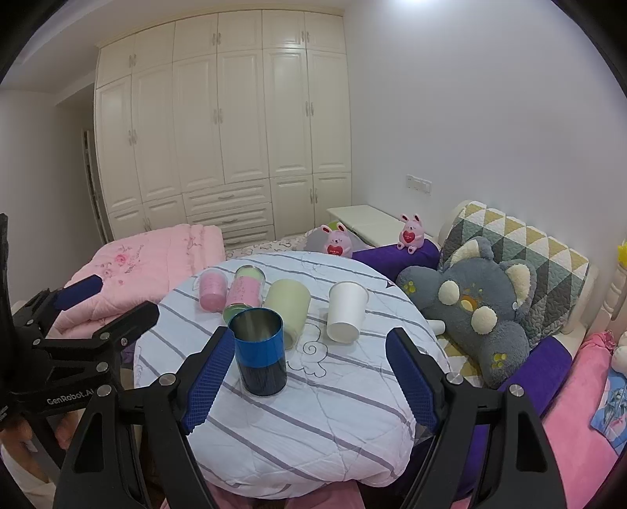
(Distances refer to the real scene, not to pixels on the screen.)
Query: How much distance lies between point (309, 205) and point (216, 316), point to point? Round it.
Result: Around 1.9 m, point to point.
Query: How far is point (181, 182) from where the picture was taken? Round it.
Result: About 1.8 m from the camera.
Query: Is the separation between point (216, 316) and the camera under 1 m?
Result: Yes.
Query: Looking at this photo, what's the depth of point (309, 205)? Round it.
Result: Point (309, 205) sits about 2.2 m away.
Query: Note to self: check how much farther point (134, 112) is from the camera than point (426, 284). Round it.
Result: It's 0.5 m farther away.
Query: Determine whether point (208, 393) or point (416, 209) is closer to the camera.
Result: Point (208, 393) is nearer.
